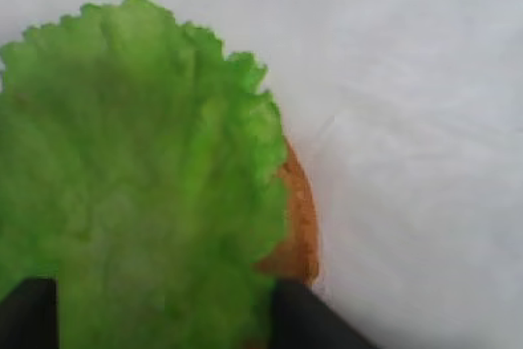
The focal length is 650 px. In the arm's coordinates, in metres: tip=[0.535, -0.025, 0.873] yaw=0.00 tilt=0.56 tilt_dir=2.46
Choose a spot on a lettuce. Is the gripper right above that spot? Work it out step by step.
Lettuce: pixel (117, 239)
Going straight down, the gripper lands at: (216, 287)
Error right in the picture ~ -0.026 m
Error up in the picture ~ 0.009 m
Picture right, in the arm's axes = (cos(yaw), sin(yaw)) = (cos(0.00), sin(0.00)) = (1.000, 0.000)
Picture up, in the arm's axes = (-sin(yaw), cos(yaw)) = (0.000, 1.000)
Move = error right * picture right + error up * picture up = -0.026 * (1.000, 0.000) + 0.009 * (0.000, 1.000) = (-0.026, 0.009) m
Goal = tip + move = (0.535, -0.025) + (-0.026, 0.009) = (0.509, -0.016) m
Distance to move = sqrt((-0.026)**2 + 0.009**2) = 0.028 m
Lined up (within 0.02 m)? 0.028 >= 0.02, so no
